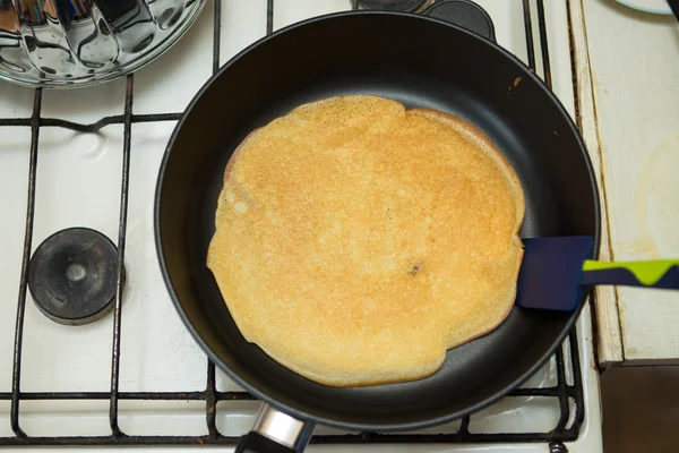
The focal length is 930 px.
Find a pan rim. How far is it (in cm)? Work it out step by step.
Location: (340, 421)
Edges: (156, 231), (598, 245)
Span in the image = sqrt((598 - 156)^2 + (245 - 231)^2) = 442 px
True span: about 25.7 cm
Depth = focal length * true span / span in the image = 930 * 25.7 / 442 = 54.1 cm
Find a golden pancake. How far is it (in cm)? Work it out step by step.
Location: (366, 240)
Edges: (207, 258), (520, 222)
Span in the image = sqrt((520 - 207)^2 + (258 - 222)^2) = 315 px
True span: about 21.2 cm
Depth = focal length * true span / span in the image = 930 * 21.2 / 315 = 62.6 cm
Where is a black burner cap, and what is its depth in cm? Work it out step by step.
Location: (74, 275)
Edges: (62, 323), (86, 229)
Span in the image = sqrt((86 - 62)^2 + (323 - 229)^2) = 97 px
True span: about 6.5 cm
Depth = focal length * true span / span in the image = 930 * 6.5 / 97 = 62.3 cm
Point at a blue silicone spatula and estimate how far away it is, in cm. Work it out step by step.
Location: (576, 272)
Edges: (518, 273), (678, 271)
Span in the image = sqrt((678 - 518)^2 + (273 - 271)^2) = 160 px
True span: about 9.7 cm
Depth = focal length * true span / span in the image = 930 * 9.7 / 160 = 56.4 cm
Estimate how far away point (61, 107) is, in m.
0.671
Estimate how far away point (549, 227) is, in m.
0.645
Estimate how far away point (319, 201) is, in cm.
63.8
